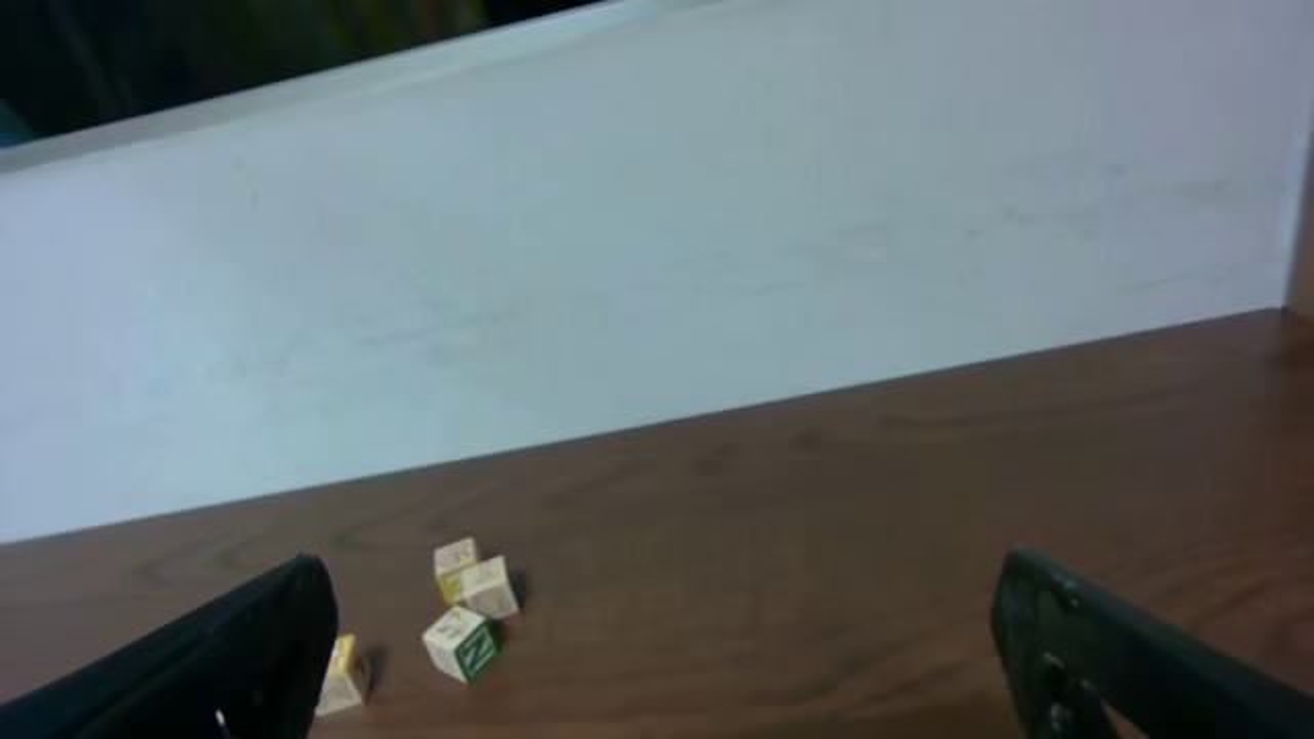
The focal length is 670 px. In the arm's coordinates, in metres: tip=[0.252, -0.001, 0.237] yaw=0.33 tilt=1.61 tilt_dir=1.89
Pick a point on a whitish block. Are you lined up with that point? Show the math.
Whitish block: at (458, 637)
Going straight down, the gripper lands: below the image
Offset right in the image ≈ -0.172 m
Offset up in the image ≈ 0.238 m
Image right, in the arm's axes = (cos(yaw), sin(yaw)) = (cos(0.33), sin(0.33)) = (0.946, 0.324)
Image up, in the arm's axes = (-sin(yaw), cos(yaw)) = (-0.324, 0.946)
Move = offset right · image right + offset up · image up = -0.172 · (0.946, 0.324) + 0.238 · (-0.324, 0.946) = (-0.240, 0.169) m
Goal = tip + move = (0.252, -0.001) + (-0.240, 0.169) = (0.012, 0.168) m
Distance to move = √((-0.240)² + 0.169²) = 0.294 m
Lined up (within 0.02 m)? 0.294 ≥ 0.02, so no
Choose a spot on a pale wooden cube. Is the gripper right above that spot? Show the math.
Pale wooden cube: at (343, 688)
Going straight down, the gripper lands: below the image
Offset right in the image ≈ -0.247 m
Offset up in the image ≈ 0.223 m
Image right, in the arm's axes = (cos(yaw), sin(yaw)) = (cos(0.33), sin(0.33)) = (0.946, 0.324)
Image up, in the arm's axes = (-sin(yaw), cos(yaw)) = (-0.324, 0.946)
Move = offset right · image right + offset up · image up = -0.247 · (0.946, 0.324) + 0.223 · (-0.324, 0.946) = (-0.306, 0.131) m
Goal = tip + move = (0.252, -0.001) + (-0.306, 0.131) = (-0.054, 0.130) m
Distance to move = √((-0.306)² + 0.131²) = 0.333 m
Lined up (within 0.02 m)? 0.333 ≥ 0.02, so no
